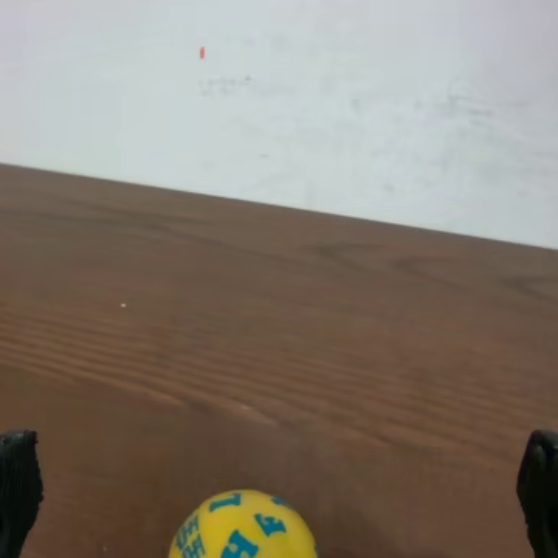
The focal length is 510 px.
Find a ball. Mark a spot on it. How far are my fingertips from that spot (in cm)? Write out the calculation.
Where the fingertips would meet: at (268, 457), depth ≈ 9.5 cm
Ball: at (244, 524), depth ≈ 19.4 cm
Forward = object depth - fingertip depth = 19.4 - 9.5 = 9.9 cm
Right of the fingertips ≈ -1.1 cm
Down from the fingertips ≈ 6.1 cm
Straight-line distance = √(forward² + right² + down²) = √(9.9² + (-1.1)² + 6.1²) = 11.7 cm
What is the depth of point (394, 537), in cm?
26.5
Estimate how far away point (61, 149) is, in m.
0.65
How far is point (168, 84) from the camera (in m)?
0.58
